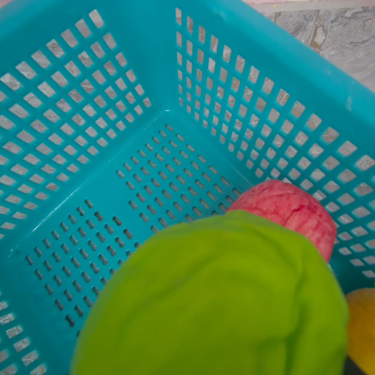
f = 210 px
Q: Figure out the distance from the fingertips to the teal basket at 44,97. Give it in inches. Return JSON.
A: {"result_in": 6.3}
